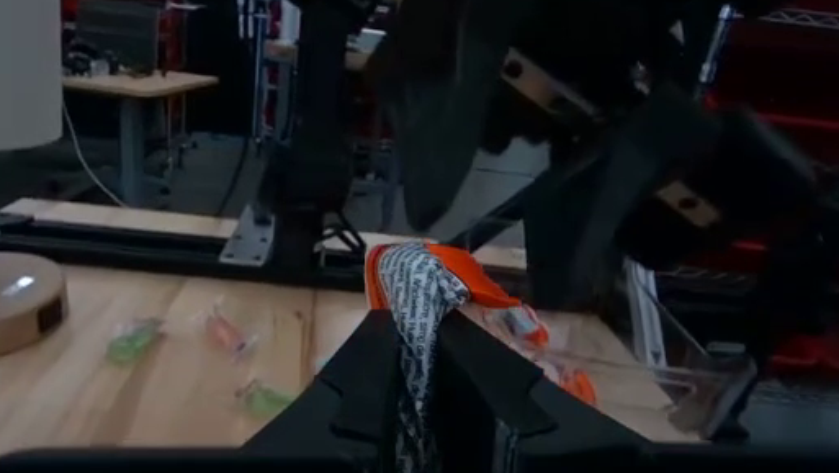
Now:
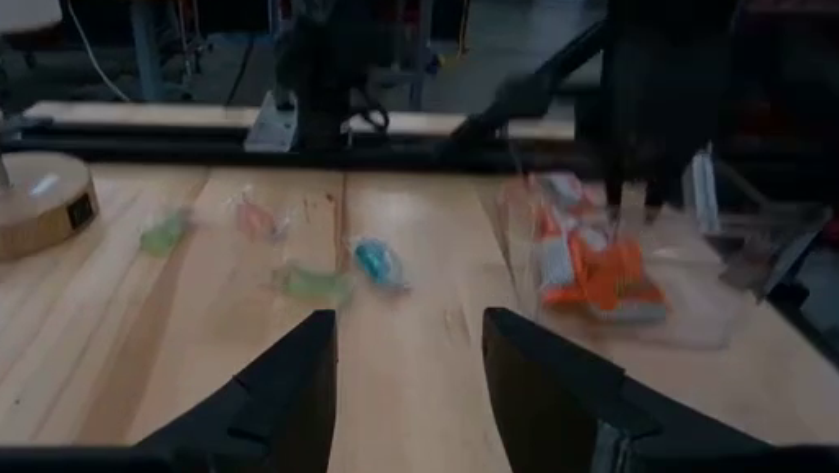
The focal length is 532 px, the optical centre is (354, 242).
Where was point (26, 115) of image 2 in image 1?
[7, 210]
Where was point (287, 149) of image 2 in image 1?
[260, 264]
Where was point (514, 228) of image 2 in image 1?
hidden
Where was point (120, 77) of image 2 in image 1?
[101, 168]
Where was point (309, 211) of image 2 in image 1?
[278, 329]
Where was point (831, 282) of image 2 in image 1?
[780, 413]
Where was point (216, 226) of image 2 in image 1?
[185, 339]
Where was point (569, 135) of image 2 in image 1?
[524, 266]
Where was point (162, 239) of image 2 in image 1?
[129, 349]
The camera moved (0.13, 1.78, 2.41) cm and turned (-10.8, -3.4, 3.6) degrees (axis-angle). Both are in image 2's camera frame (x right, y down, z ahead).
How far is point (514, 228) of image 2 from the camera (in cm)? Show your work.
In image 1: hidden, so can't triangulate
Depth: about 47.8 cm
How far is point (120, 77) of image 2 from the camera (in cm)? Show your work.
In image 1: (101, 168)
Lens distortion: small
Corrected for the turn = (101, 168) rotated by (10.8, 3.4, -3.6) degrees = (122, 81)
Shift in y = 81 - 77 = 4 px, too small to triangulate
Depth: about 288.8 cm
